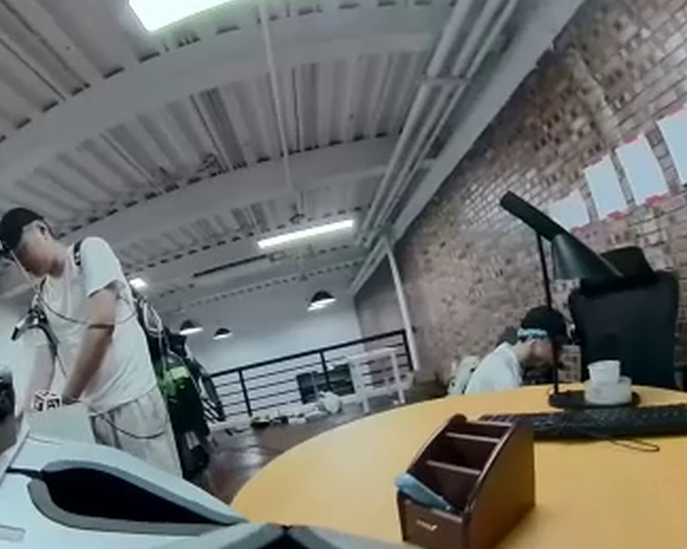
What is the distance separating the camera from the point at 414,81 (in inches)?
109.73

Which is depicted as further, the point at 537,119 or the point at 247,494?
the point at 537,119

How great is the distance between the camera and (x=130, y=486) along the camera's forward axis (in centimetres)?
9.3

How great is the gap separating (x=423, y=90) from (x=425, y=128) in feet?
1.664

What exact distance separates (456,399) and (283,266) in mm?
4273

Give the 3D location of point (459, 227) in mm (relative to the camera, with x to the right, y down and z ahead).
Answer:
(1174, -498, 3347)

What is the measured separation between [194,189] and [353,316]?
2.953 m

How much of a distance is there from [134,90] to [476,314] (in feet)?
11.230

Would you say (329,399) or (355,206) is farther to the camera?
(355,206)

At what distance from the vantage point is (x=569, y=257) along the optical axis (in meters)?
0.686

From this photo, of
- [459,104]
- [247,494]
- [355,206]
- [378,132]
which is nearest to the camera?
[247,494]

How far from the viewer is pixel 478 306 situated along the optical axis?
10.591 feet

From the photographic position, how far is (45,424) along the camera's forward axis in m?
0.630

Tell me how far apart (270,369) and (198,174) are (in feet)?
9.726

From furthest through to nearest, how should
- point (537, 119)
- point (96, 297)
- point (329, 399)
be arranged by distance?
1. point (329, 399)
2. point (537, 119)
3. point (96, 297)

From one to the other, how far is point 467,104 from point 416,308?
3008 mm

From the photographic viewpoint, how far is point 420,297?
15.514 ft

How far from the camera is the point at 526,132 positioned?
2146 mm

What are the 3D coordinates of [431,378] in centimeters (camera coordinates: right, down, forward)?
(133.3, 147.1, 453.4)

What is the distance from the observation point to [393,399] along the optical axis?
13.976ft

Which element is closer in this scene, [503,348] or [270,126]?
[503,348]

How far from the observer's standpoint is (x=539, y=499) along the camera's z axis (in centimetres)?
33.6

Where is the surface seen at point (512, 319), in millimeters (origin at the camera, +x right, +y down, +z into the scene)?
(1470, 326, 2693)
